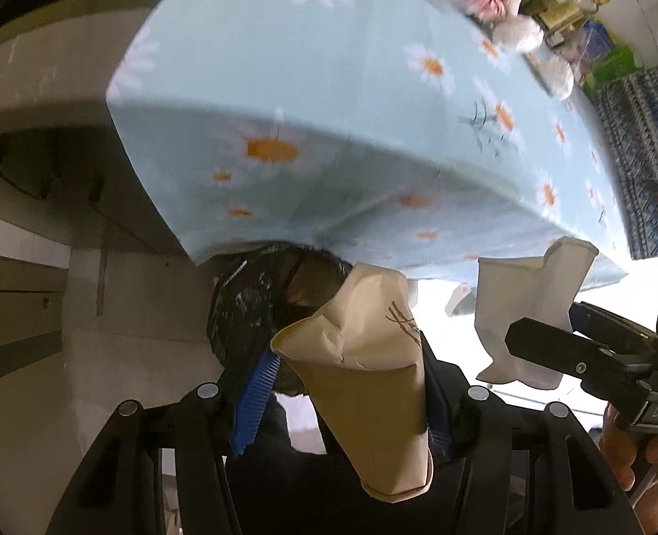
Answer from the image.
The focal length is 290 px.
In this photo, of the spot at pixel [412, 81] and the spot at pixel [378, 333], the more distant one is the spot at pixel [412, 81].
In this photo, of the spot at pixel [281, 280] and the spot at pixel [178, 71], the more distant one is the spot at pixel [281, 280].
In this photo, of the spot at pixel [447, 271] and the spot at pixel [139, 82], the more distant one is the spot at pixel [447, 271].
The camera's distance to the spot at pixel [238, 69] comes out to 9.6cm.
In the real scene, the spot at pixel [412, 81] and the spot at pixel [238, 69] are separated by 9.5cm, point to point.
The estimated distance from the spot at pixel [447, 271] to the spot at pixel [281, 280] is 32.8cm.
